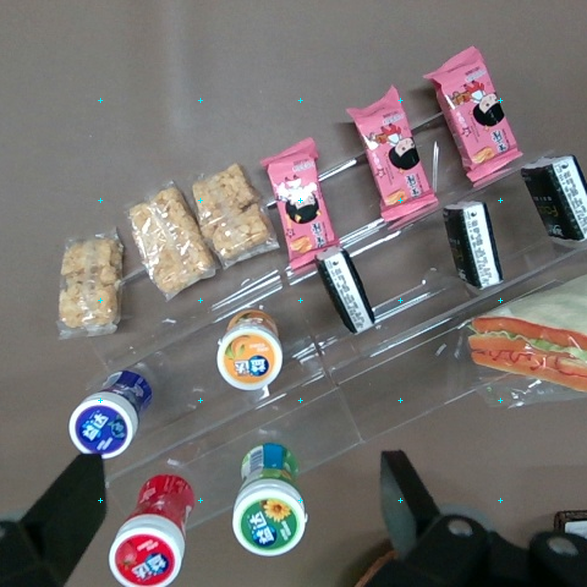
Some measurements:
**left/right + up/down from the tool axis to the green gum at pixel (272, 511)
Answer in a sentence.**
To center the green gum at pixel (272, 511) on the tool axis, the gripper moves 5 millimeters to the right and 132 millimeters down.

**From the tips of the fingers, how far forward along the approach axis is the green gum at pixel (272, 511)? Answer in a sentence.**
Projected onto the approach axis, the distance from the fingertips to the green gum at pixel (272, 511) comes to 178 millimeters.

